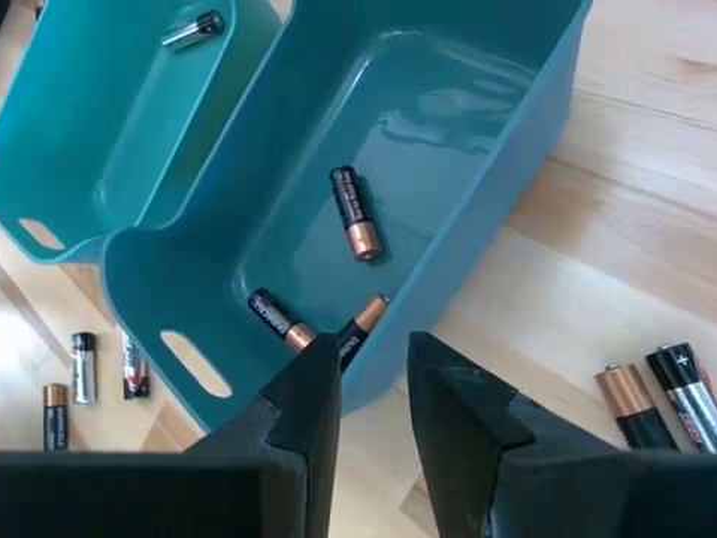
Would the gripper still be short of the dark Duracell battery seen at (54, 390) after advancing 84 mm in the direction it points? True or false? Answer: True.
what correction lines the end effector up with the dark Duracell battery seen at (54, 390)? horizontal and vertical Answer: Correction is 206 mm left and 148 mm down.
